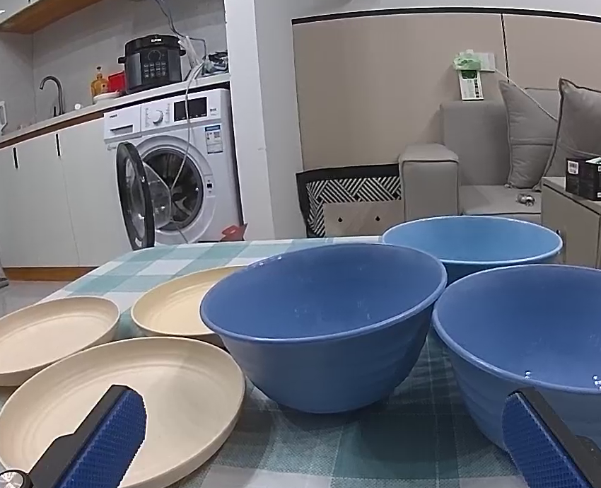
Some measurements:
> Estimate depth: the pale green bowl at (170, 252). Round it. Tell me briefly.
I can't answer that: there isn't a pale green bowl in the photo.
